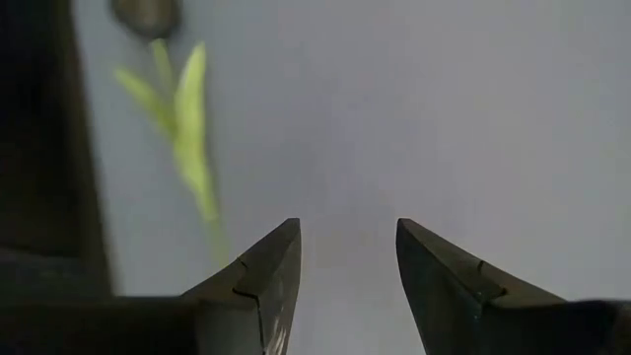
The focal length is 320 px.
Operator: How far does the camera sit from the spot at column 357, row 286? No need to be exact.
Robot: Its depth is about 20 cm.
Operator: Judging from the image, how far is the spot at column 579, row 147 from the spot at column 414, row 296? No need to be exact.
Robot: The distance is about 15 cm.
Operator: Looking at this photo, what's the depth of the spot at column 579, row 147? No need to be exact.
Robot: Maybe 17 cm.
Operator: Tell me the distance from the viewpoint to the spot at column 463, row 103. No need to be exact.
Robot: Somewhere near 17 cm.
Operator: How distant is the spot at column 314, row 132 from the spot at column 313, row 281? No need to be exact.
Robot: Around 10 cm, point to point.
